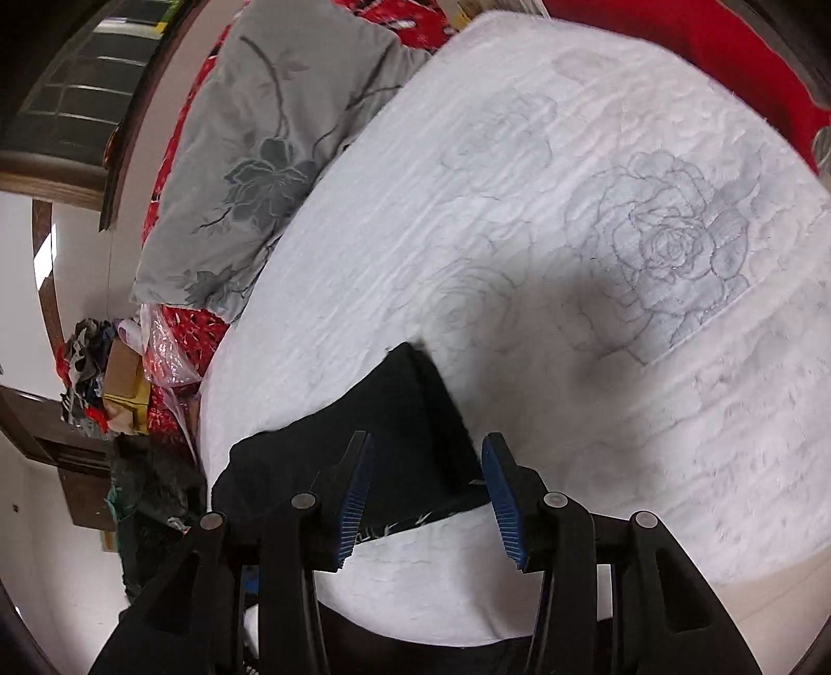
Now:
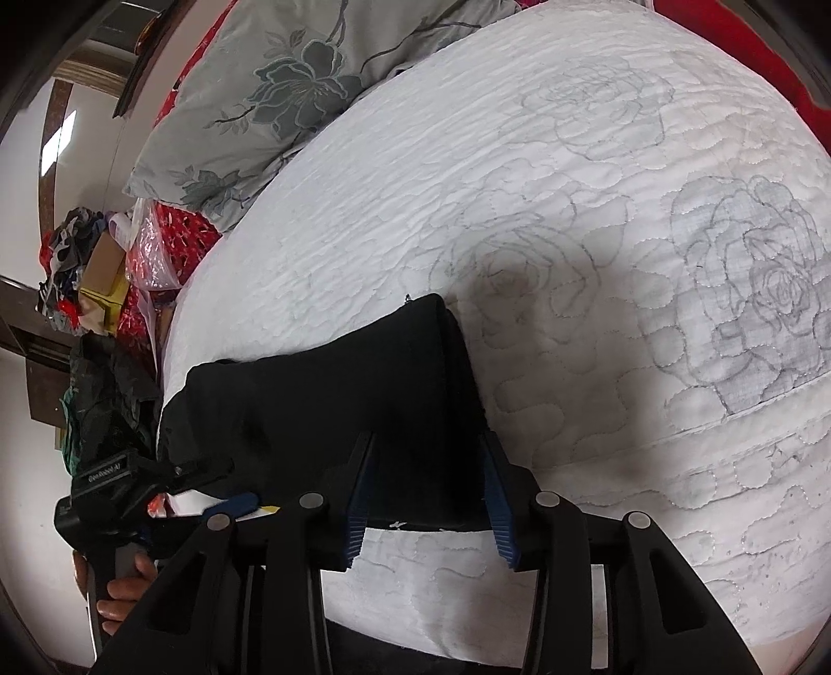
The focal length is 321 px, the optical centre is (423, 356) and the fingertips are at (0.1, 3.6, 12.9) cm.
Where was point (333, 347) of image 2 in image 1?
[347, 399]
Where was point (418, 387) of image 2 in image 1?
[412, 413]
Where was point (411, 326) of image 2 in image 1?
[395, 369]
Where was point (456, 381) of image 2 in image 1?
[437, 401]
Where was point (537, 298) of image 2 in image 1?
[480, 324]
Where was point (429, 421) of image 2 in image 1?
[424, 435]
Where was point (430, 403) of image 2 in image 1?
[423, 423]
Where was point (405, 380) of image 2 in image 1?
[402, 410]
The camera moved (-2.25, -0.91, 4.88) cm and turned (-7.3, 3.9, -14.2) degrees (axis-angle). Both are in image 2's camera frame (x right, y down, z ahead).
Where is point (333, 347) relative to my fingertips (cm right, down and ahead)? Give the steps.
In image 1: (347, 399)
Lens distortion: small
With the camera's turn undone = (347, 399) rotated by (7.3, -3.9, 14.2) degrees = (321, 336)
Parallax in x = 321 - 333 = -12 px
Pixels from centre = 321 - 423 = -102 px
Depth = (focal length × move right - pixels from centre × move ahead) / parallax = (321 × (-2.25) - (-102) × 4.88) / (-12) = (-722.25 - (-497.76)) / (-12) = -224.49 / (-12) = 18.7 cm
Right of the camera ≈ -5.4 cm
Down from the camera ≈ -0.6 cm
From the fingertips = (right, down, depth) - fingertips = (-5.4, -0.6, 18.7) - (0.1, 3.6, 12.9) = (-5.5, -4.2, 5.8) cm
Between the fingers? no
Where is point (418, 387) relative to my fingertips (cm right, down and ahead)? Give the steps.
In image 1: (412, 413)
Lens distortion: small
With the camera's turn undone = (412, 413) rotated by (7.3, -3.9, 14.2) degrees = (382, 365)
Parallax in x = 382 - 418 = -36 px
Pixels from centre = 382 - 423 = -41 px
Depth = (focal length × move right - pixels from centre × move ahead) / parallax = (321 × (-2.25) - (-41) × 4.88) / (-36) = (-722.25 - (-200.08)) / (-36) = -522.17 / (-36) = 14.5 cm
Right of the camera = (x - centre x) × depth / focal length = (418 - 423) × 14.5 / 321 = -0.2 cm
Down from the camera = (y - centre y) × depth / focal length = (387 - 356) × 14.5 / 321 = 1.4 cm
From the fingertips = (right, down, depth) - fingertips = (-0.2, 1.4, 14.5) - (0.1, 3.6, 12.9) = (-0.3, -2.2, 1.6) cm
Between the fingers? no
